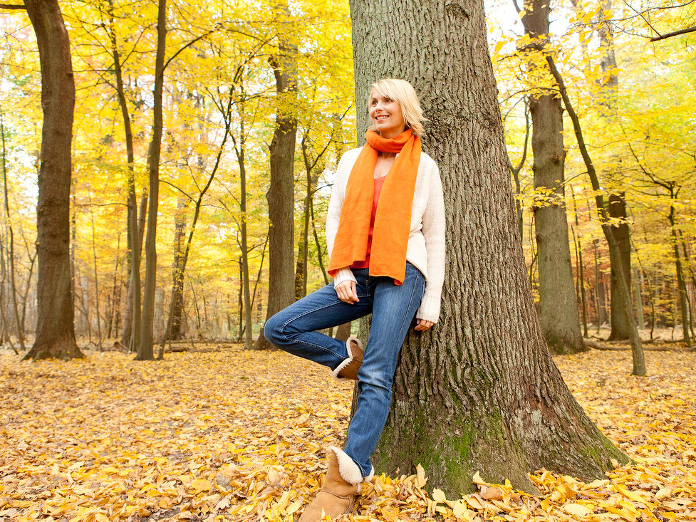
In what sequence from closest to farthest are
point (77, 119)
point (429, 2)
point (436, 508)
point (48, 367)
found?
point (436, 508) → point (429, 2) → point (48, 367) → point (77, 119)

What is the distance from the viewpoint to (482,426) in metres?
2.23

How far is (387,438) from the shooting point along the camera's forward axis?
235cm

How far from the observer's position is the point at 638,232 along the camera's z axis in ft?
55.2

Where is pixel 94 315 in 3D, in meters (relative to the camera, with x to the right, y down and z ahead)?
(-11.56, 2.50, 20.52)

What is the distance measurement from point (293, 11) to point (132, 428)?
340 inches

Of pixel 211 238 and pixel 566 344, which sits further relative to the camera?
pixel 211 238

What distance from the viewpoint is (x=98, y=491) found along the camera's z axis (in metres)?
2.33

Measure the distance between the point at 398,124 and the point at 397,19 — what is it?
28.8 inches

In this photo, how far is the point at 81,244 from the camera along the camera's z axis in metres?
15.5

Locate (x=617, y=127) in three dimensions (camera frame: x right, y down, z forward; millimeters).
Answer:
(5669, -2817, 9313)

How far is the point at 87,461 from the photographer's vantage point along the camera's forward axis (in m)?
2.87

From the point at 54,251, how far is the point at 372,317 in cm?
787

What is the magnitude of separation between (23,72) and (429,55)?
33.8 feet

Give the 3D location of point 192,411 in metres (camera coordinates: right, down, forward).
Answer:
(-1.49, 1.45, 4.29)

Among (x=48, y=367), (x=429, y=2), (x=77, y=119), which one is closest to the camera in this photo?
(x=429, y=2)

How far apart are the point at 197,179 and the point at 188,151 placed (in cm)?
188

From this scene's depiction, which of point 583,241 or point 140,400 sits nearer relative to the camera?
point 140,400

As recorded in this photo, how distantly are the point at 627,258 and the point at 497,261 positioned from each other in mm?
10123

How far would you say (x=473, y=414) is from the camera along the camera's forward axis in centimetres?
225

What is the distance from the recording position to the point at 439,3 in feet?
8.47

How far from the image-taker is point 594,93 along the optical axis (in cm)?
836

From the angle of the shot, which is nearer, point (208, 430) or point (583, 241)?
point (208, 430)
